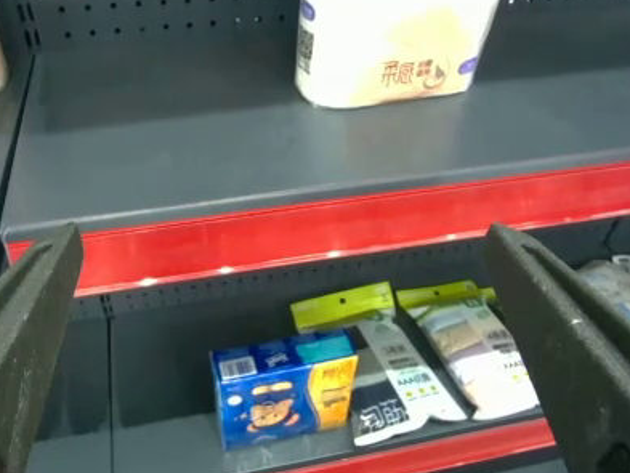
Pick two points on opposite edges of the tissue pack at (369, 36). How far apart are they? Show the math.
Real size ≈ 15.7 cm
Endpoints: (297, 36), (486, 36)
Apparent size = 486 − 297 = 189 px
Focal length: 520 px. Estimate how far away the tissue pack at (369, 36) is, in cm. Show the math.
Distance from the camera = focal length × real size / apparent size = 520 × 15.7 / 189 = 43.2 cm
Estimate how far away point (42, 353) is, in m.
0.103
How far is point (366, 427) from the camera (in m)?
0.647
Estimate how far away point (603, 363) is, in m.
0.085
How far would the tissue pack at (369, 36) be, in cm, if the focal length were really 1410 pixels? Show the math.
Distance from the camera = focal length × real size / apparent size = 1410 × 15.7 / 189 = 117.1 cm
